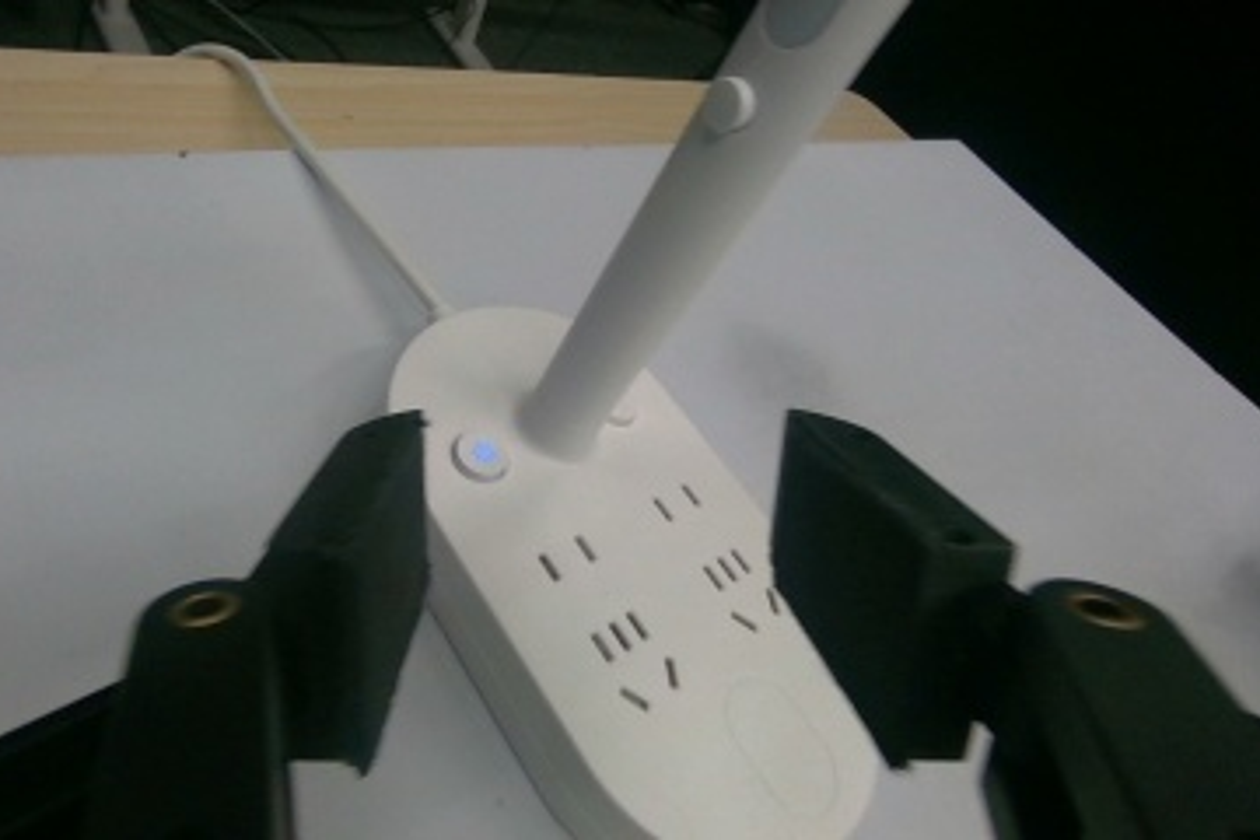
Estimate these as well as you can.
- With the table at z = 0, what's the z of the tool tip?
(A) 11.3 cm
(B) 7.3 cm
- (A) 11.3 cm
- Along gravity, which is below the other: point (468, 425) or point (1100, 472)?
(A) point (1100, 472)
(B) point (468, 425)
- (A) point (1100, 472)
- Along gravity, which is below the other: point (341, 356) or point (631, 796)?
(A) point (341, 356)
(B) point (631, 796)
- (A) point (341, 356)
